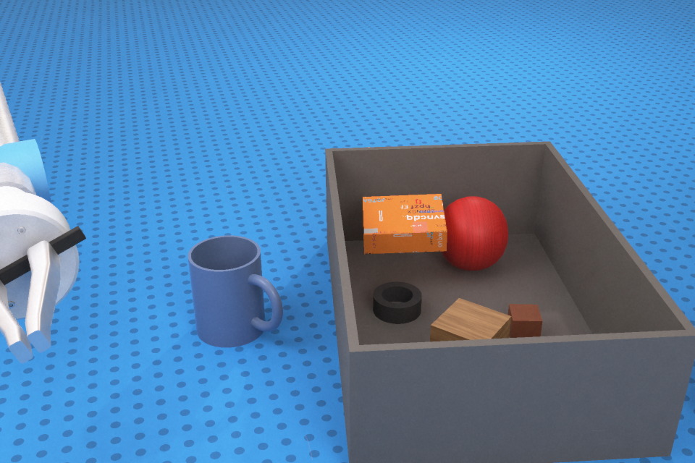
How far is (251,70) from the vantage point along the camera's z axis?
157.0 centimetres

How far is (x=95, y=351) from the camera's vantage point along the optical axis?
775 millimetres

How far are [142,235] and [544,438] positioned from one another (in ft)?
1.83

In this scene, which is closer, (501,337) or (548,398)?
(548,398)

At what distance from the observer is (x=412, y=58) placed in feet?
5.37

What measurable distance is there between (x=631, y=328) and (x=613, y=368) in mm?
108

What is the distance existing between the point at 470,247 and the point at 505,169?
130 mm

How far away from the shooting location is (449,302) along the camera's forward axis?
840mm

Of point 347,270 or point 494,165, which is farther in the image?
point 494,165

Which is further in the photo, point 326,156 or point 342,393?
point 326,156

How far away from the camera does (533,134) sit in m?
1.27

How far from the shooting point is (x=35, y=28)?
1867 millimetres

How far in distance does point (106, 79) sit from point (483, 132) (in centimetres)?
73.1

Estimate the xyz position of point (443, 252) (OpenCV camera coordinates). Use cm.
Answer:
(10.6, 2.4, 88.0)

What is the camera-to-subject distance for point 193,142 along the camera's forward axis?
1245 millimetres

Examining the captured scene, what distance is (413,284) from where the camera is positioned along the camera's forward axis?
34.33 inches

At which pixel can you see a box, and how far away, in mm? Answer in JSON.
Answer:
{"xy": [404, 224], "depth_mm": 830}

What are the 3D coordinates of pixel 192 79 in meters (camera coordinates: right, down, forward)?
(-0.296, -0.290, 1.524)
